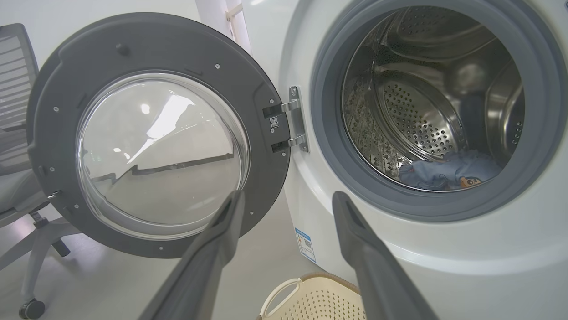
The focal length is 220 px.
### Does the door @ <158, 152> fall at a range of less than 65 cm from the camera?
Yes

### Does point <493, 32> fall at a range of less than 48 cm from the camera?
Yes

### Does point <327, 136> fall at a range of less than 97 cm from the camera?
Yes

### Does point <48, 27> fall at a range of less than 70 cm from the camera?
No

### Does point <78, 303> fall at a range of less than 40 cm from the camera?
No

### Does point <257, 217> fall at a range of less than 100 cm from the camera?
Yes

